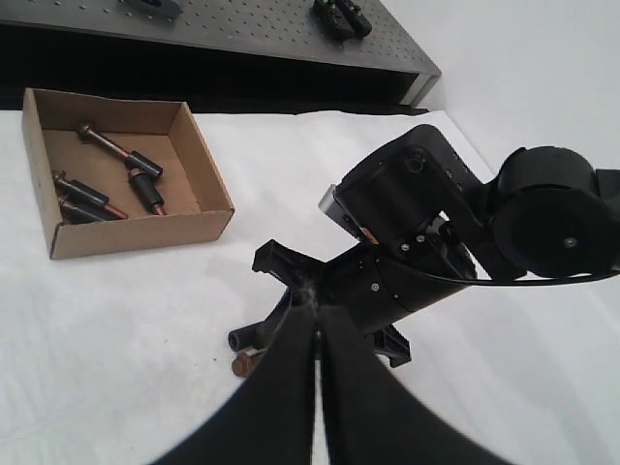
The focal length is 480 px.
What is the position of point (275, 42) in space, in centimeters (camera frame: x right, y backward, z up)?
(-5.0, -68.8, 24.4)

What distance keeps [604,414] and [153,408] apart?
1.832ft

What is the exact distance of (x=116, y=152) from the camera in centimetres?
47.4

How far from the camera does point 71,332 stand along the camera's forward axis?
362 mm

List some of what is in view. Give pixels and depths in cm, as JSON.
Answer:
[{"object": "cardboard box", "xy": [135, 228], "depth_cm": 40.0}]

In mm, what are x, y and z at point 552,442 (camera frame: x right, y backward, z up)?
(267, -532, -254)

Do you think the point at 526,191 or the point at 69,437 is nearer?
the point at 526,191

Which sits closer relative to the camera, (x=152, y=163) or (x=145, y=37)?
(x=152, y=163)

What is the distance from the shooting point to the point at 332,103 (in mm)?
803

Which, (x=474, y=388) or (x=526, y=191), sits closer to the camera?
(x=526, y=191)

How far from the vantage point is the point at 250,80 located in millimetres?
678

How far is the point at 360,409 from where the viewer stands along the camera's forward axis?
2.88 inches

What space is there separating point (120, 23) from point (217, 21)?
0.474 feet

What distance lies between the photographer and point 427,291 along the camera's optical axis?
11.87 inches

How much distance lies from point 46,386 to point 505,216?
1.048ft

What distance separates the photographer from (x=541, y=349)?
0.629 meters

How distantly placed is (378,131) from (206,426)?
750mm

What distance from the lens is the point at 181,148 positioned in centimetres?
52.0
